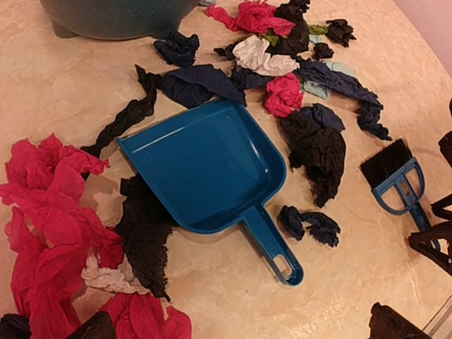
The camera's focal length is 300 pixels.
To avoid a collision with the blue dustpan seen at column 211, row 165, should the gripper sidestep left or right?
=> Right
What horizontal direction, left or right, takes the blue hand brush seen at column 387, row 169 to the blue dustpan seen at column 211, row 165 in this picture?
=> Left
